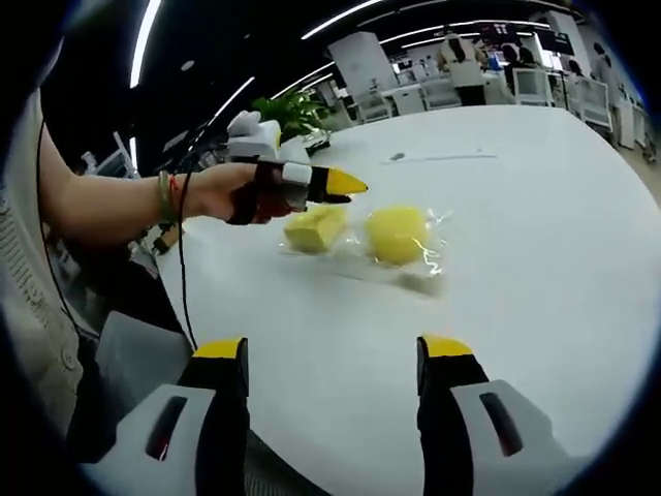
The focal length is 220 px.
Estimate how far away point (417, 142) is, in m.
0.55
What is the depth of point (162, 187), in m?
0.21
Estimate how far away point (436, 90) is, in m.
2.09
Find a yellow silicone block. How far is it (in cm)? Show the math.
Position in the image: (396, 229)
Edges: (370, 241), (426, 229)
Span in pixels = √((426 - 370)² + (241 - 229)²) = 57 px
Physical span ≈ 6.9 cm
Distance from the camera = focal length · physical span / span in pixels = 220 · 6.9 / 57 = 26.6 cm
